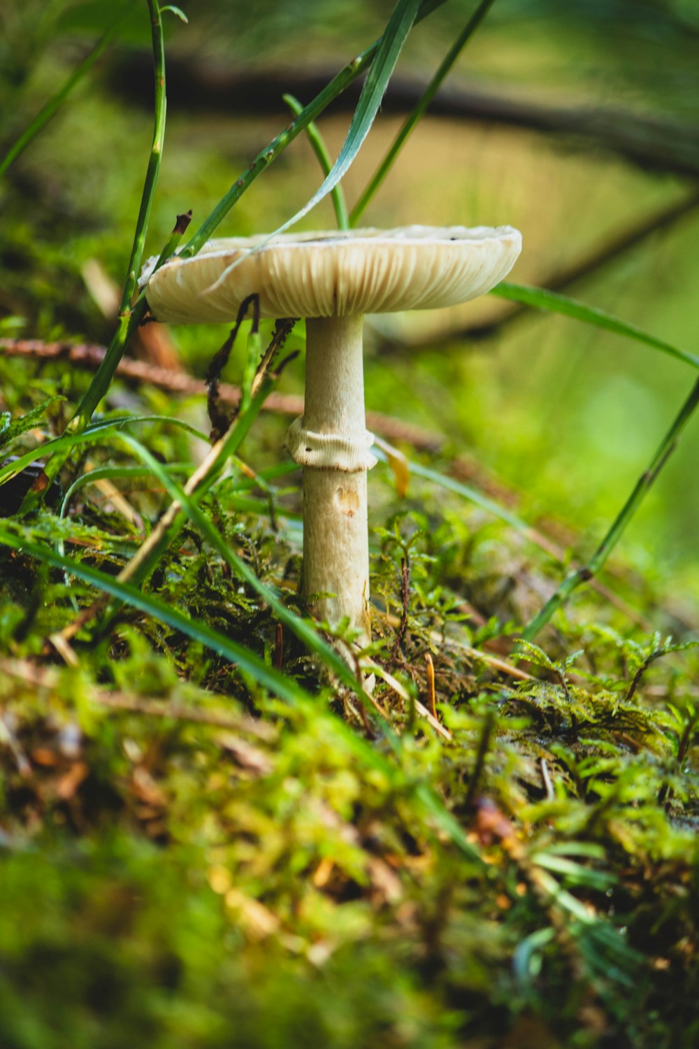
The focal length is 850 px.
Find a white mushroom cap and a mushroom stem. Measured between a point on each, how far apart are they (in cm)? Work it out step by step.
White mushroom cap: at (335, 273), depth: about 16.3 cm
Mushroom stem: at (335, 472), depth: about 19.9 cm
Offset in the image plane: about 3.6 cm
Depth offset = 19.9 - 16.3 = 3.6 cm
Total distance = sqrt(offset in the image plane^2 + depth offset^2) = sqrt(3.6^2 + 3.6^2) = 5.1 cm
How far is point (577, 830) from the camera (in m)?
0.152
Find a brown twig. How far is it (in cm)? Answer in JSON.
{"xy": [405, 605], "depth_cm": 20.1}
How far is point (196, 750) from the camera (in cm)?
14.2
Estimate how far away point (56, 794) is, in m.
0.132
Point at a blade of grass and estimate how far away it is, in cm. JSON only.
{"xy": [305, 639], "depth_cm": 15.6}
